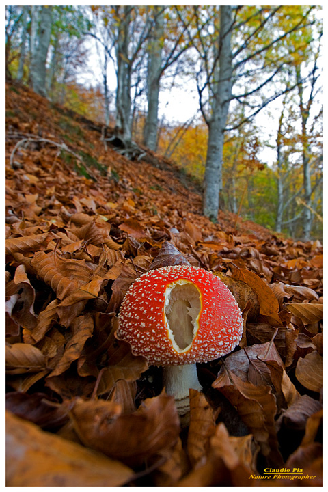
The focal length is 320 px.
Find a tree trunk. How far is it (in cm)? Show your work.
Location: (219, 118)
Opposite edges: (211, 219), (227, 5)
Size in pixels = √((227 − 211)² + (219 − 5)²) = 215 px
Actual size ≈ 330.0 cm
Distance = focal length × actual size / size in pixels = 320 × 330.0 / 215 = 491.2 cm
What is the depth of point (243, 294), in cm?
125.1
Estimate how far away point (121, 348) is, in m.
0.918
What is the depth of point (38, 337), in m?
0.942
